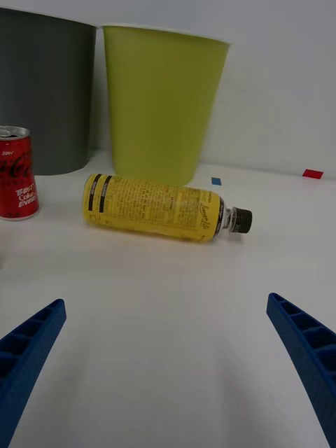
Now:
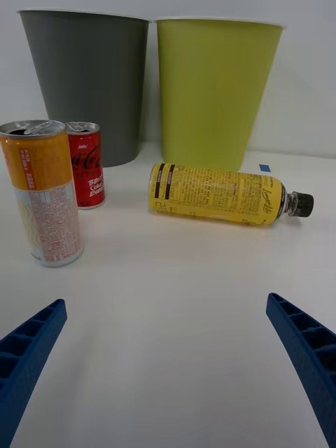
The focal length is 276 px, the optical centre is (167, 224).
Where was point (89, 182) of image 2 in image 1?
[18, 191]
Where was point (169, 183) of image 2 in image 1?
[103, 195]
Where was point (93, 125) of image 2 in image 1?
[23, 130]
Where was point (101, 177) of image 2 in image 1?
[32, 186]
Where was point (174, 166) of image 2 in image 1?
[111, 177]
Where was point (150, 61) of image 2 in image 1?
[101, 69]
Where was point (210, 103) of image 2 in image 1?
[156, 115]
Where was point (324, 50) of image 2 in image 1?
[272, 71]
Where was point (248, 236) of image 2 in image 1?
[186, 252]
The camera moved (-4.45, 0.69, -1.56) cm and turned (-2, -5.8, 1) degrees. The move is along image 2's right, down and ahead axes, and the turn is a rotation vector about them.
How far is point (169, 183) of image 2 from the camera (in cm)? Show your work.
In image 1: (103, 195)
Lens distortion: small
With the camera's turn undone = (103, 195) rotated by (2, 5.8, -1) degrees = (131, 187)
Disparity in x = 131 - 169 = -38 px
Pixels from centre = 131 - 167 = -36 px
Depth = (focal length * move right - pixels from centre * move ahead) / disparity = (276 * (-4.45) - (-36) * (-1.56)) / (-38) = (-1228.2 - 56.16) / (-38) = -1284.36 / (-38) = 33.8 cm
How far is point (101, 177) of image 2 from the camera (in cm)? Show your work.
In image 1: (32, 186)
Lens distortion: small
With the camera's turn undone = (32, 186) rotated by (2, 5.8, -1) degrees = (64, 180)
Disparity in x = 64 - 101 = -37 px
Pixels from centre = 64 - 167 = -103 px
Depth = (focal length * move right - pixels from centre * move ahead) / disparity = (276 * (-4.45) - (-103) * (-1.56)) / (-37) = (-1228.2 - 160.68) / (-37) = -1388.88 / (-37) = 37.5 cm
